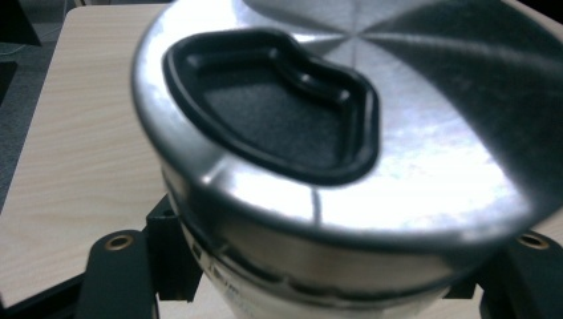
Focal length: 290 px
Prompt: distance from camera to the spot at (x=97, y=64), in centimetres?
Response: Close to 33 centimetres.

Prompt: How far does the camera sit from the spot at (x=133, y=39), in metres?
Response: I'd estimate 0.37 metres.

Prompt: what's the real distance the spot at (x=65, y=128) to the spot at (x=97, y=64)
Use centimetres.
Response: I get 8 centimetres.

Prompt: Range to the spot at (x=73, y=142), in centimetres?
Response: 29 centimetres.

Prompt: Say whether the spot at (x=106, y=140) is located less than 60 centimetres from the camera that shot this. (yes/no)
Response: yes

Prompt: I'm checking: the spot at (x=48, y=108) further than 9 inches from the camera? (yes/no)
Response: yes

